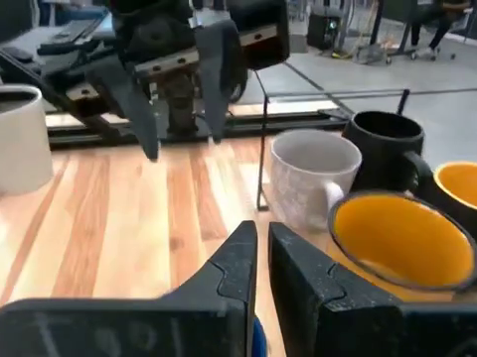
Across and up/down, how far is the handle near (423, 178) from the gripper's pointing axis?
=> 18.6 cm right, 5.8 cm down
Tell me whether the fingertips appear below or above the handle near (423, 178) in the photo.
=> below
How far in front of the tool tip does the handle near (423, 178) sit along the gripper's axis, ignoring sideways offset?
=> around 21.5 cm
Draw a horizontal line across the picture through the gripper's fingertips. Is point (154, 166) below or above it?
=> above
